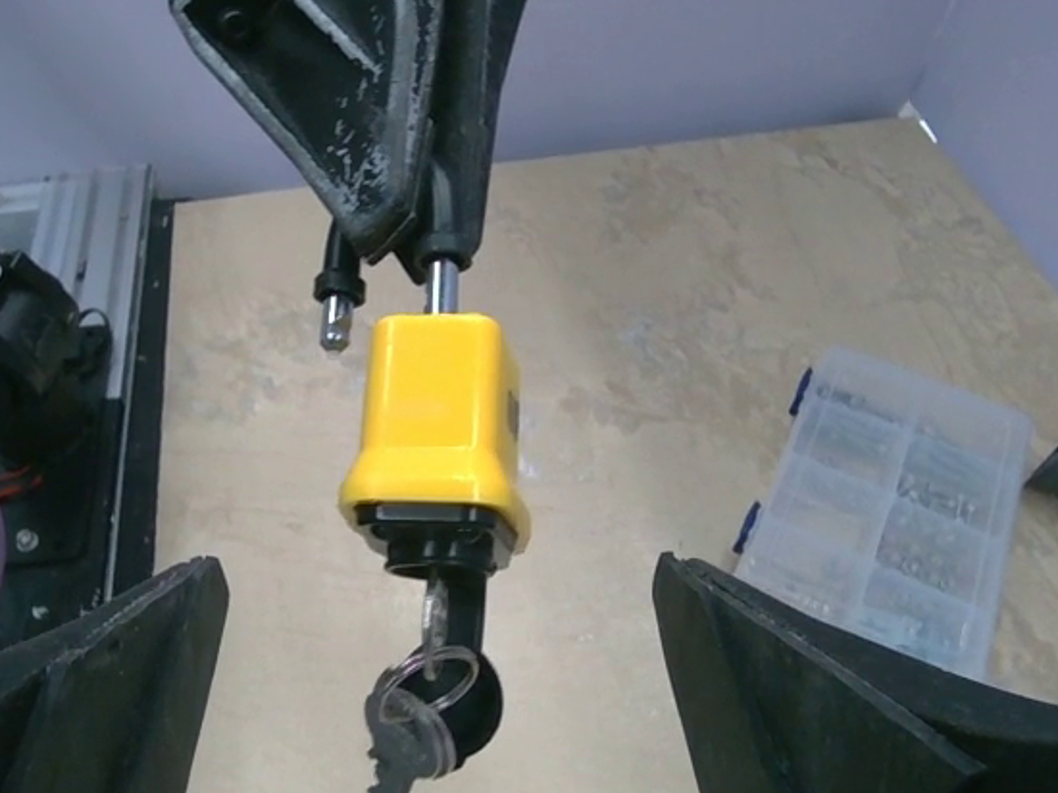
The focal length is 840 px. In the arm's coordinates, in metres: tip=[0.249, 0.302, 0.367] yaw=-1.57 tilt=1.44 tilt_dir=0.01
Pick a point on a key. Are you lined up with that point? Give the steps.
Key: pixel (410, 743)
Spot straight below the gripper: (438, 604)
Error right in the picture ≈ -0.006 m
Error up in the picture ≈ -0.017 m
Picture right, in the arm's axes = (cos(yaw), sin(yaw)) = (cos(-1.57), sin(-1.57)) = (0.001, -1.000)
Picture up, in the arm's axes = (-sin(yaw), cos(yaw)) = (1.000, 0.001)
Move = error right × picture right + error up × picture up = -0.006 × (0.001, -1.000) + (-0.017) × (1.000, 0.001) = (-0.017, 0.006) m
Target = tip + move = (0.249, 0.302) + (-0.017, 0.006) = (0.232, 0.308) m
Distance to move = √((-0.017)² + 0.006²) = 0.018 m
Lined up (within 0.02 m)? 0.018 < 0.02, so yes
